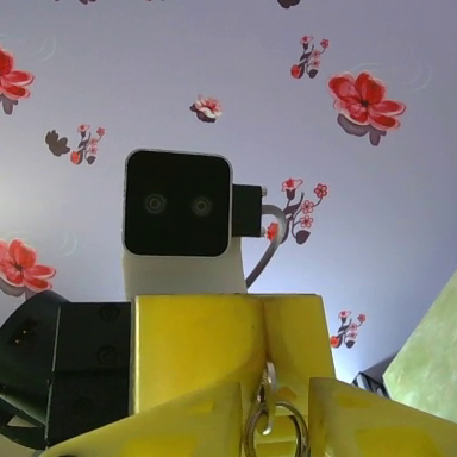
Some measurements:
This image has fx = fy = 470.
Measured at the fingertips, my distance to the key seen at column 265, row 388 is 4 millimetres.
